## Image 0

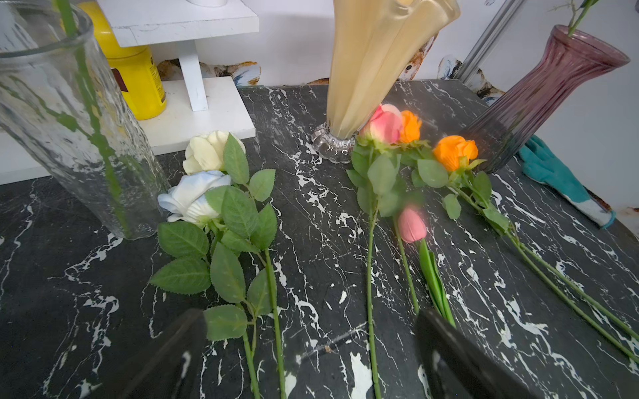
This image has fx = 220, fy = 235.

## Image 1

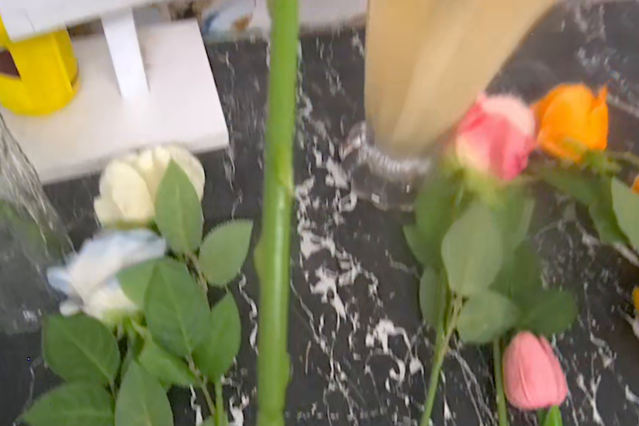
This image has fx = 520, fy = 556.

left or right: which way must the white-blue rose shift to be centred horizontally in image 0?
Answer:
right
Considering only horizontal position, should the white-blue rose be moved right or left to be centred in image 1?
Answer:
right
